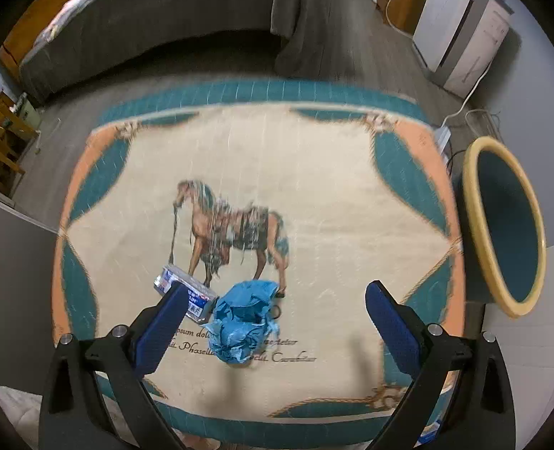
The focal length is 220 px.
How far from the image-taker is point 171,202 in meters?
0.206

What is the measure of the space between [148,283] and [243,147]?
0.167m

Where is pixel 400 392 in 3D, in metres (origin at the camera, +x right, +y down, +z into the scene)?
(0.114, 0.154, 0.135)

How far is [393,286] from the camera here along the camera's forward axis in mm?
171

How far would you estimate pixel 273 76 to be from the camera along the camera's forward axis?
572 mm

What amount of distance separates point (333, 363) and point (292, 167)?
18.5 centimetres

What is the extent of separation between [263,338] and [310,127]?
0.703 feet

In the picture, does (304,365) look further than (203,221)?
No

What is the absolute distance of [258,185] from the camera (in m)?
0.208

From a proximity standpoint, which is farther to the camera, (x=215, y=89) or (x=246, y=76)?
(x=246, y=76)

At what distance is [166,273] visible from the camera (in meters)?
0.174

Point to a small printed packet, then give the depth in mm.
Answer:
(198, 302), 166 mm

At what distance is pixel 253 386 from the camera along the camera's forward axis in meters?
0.152

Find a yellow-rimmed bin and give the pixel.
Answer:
[506, 219]

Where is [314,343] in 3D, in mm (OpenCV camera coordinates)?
(32, 99, 163)

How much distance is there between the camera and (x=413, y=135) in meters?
0.216

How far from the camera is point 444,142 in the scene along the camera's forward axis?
423 millimetres

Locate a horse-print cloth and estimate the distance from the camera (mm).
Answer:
(316,162), 212 mm

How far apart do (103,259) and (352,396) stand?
285mm

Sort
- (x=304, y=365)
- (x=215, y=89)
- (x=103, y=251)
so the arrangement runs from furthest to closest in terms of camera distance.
(x=215, y=89), (x=103, y=251), (x=304, y=365)

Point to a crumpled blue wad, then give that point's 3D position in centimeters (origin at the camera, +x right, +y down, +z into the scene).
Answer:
(244, 323), at (-2.4, 7.2, 14.9)
